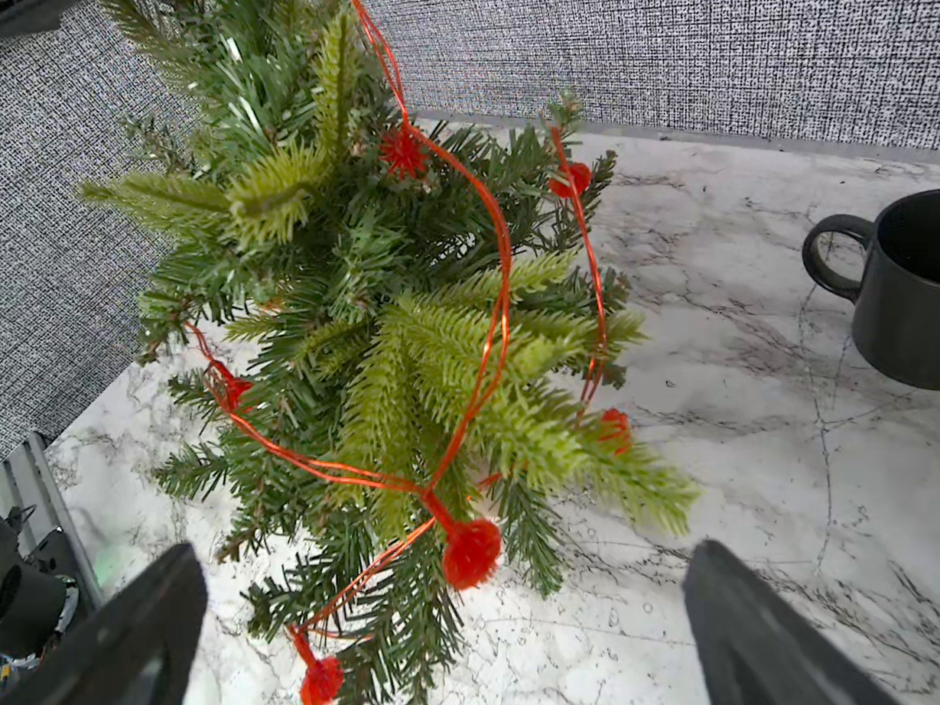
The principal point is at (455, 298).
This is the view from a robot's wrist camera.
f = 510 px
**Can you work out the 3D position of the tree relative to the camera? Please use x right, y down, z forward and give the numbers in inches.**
(-1.7, -0.5, 7.8)

